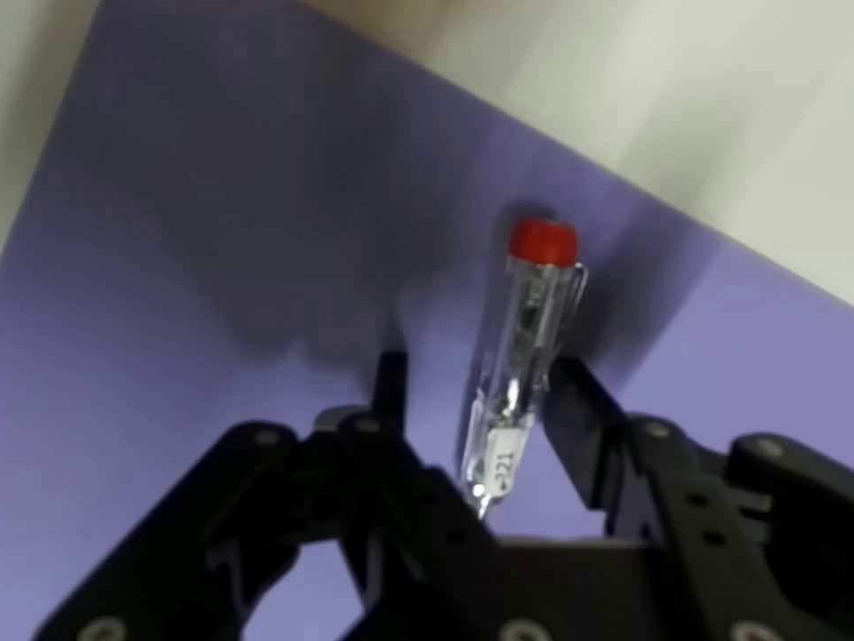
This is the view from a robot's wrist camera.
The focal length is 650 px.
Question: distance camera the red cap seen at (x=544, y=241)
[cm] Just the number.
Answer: 14.5

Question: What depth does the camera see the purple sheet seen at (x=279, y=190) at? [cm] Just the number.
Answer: 15.5

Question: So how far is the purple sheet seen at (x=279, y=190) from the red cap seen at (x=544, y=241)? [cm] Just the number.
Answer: 6.3

